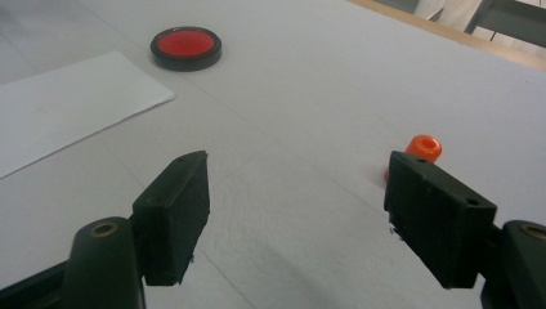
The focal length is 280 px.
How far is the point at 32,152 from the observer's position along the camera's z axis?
190 millimetres

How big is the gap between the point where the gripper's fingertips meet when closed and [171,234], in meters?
0.057

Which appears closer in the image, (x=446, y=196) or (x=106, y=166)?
(x=446, y=196)

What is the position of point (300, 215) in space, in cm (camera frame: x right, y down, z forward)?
(1.7, 3.8, 17.2)

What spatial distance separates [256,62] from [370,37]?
0.511ft

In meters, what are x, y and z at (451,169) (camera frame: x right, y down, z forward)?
(0.133, 0.011, 0.207)

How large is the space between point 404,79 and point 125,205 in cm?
27.4

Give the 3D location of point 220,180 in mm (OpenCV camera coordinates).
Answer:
(-34, 18, 185)

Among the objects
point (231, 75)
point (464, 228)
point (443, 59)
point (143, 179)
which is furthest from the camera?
point (443, 59)

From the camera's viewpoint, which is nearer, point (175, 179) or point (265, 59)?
point (175, 179)

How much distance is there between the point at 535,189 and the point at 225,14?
0.360m

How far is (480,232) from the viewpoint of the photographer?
0.219 feet

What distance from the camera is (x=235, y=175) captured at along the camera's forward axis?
0.189 meters

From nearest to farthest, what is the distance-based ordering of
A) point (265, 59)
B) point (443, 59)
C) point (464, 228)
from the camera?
point (464, 228) < point (265, 59) < point (443, 59)

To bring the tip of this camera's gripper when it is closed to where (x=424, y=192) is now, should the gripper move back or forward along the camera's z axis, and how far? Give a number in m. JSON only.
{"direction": "back", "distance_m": 0.033}

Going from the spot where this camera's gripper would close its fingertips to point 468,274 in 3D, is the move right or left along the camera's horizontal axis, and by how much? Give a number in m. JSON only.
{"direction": "right", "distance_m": 0.040}

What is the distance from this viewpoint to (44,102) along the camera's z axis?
0.225 meters

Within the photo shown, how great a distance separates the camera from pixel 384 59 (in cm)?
30.8

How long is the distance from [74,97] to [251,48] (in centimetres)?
17.5

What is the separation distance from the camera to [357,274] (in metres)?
0.151

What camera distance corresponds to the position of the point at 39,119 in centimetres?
21.1

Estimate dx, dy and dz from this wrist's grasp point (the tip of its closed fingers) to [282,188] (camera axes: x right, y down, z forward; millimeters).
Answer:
(-2, 16, 72)

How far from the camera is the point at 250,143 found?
21.0 centimetres

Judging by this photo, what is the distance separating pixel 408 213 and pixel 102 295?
82 millimetres

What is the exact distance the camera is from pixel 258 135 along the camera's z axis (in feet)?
0.708

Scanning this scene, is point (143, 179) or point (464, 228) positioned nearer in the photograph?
point (464, 228)

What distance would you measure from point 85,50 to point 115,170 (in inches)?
6.81
